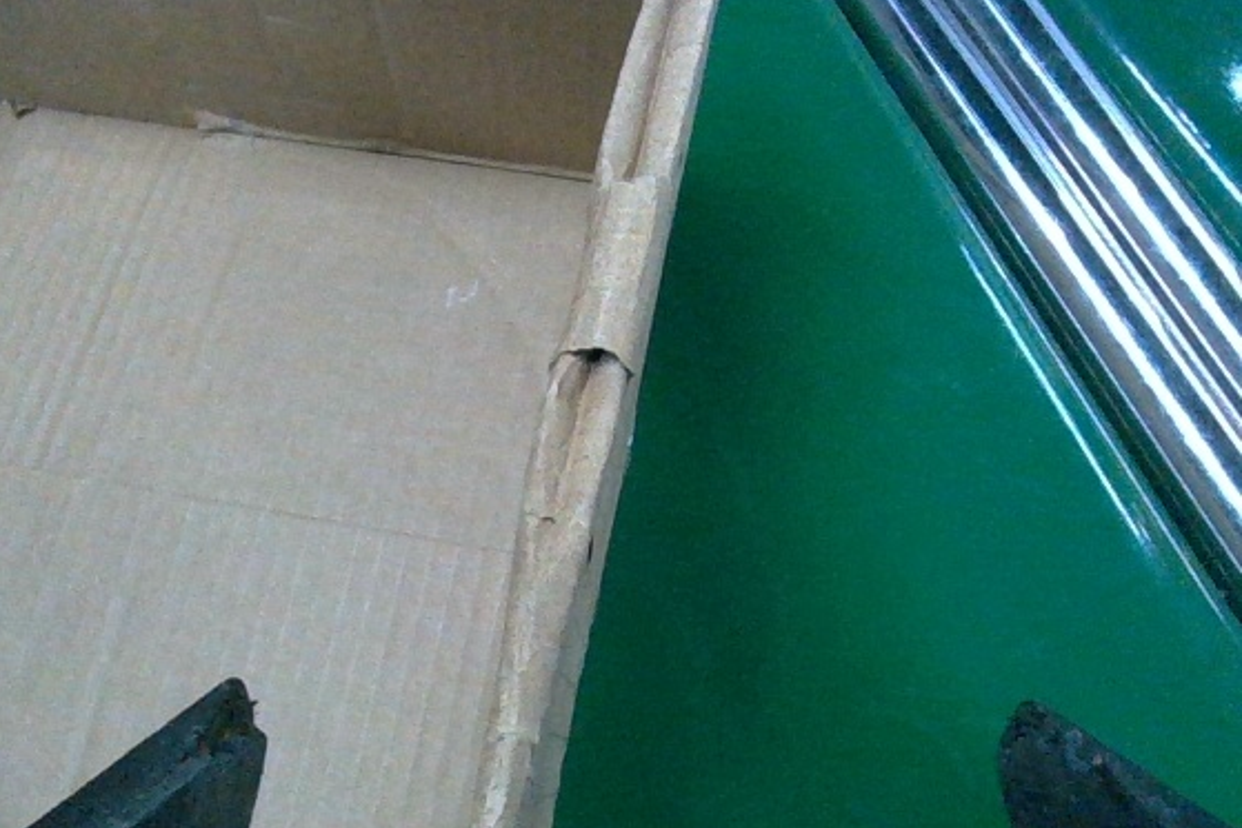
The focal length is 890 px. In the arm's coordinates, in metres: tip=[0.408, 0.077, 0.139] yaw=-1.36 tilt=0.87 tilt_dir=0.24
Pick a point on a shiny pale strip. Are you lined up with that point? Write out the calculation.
Shiny pale strip: at (1065, 160)
Where the gripper would land, going straight down: (602, 788)
Offset right in the image: about 0.187 m
Offset up in the image: about 0.241 m
Image right, in the arm's axes = (cos(yaw), sin(yaw)) = (cos(-1.36), sin(-1.36)) = (0.209, -0.978)
Image up, in the arm's axes = (-sin(yaw), cos(yaw)) = (0.978, 0.209)
Move = offset right * image right + offset up * image up = 0.187 * (0.209, -0.978) + 0.241 * (0.978, 0.209) = (0.275, -0.133) m
Goal = tip + move = (0.408, 0.077) + (0.275, -0.133) = (0.683, -0.056) m
Distance to move = sqrt(0.275^2 + (-0.133)^2) = 0.305 m
Lined up (within 0.02 m)? 0.305 >= 0.02, so no
